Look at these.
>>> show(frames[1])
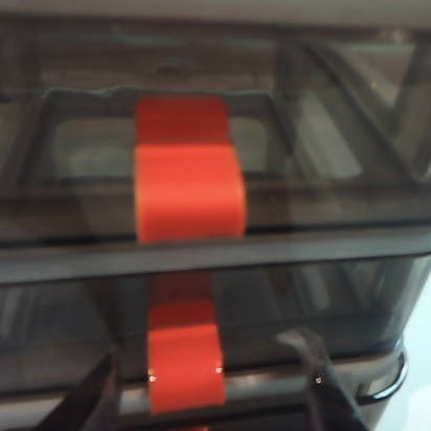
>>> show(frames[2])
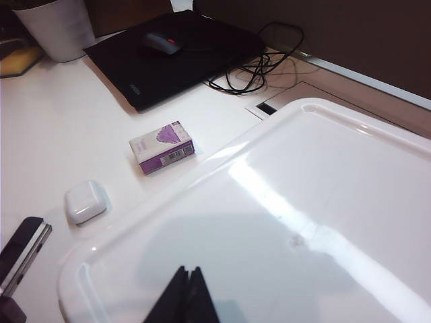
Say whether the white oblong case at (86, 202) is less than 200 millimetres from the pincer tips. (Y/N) N
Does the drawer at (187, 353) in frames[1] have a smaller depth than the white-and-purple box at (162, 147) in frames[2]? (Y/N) Y
